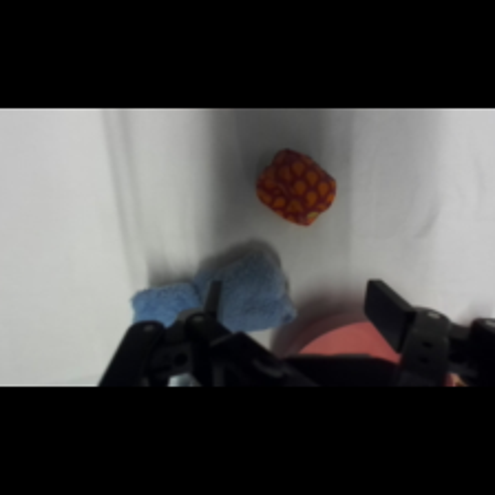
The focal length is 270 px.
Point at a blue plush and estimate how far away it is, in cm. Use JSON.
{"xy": [237, 292], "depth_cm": 25.4}
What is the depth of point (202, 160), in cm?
27.5
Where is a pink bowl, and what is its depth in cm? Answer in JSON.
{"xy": [343, 336], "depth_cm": 31.2}
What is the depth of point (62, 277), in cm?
30.3
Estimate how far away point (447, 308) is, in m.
0.31
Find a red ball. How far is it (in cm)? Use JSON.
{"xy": [297, 186], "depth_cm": 23.0}
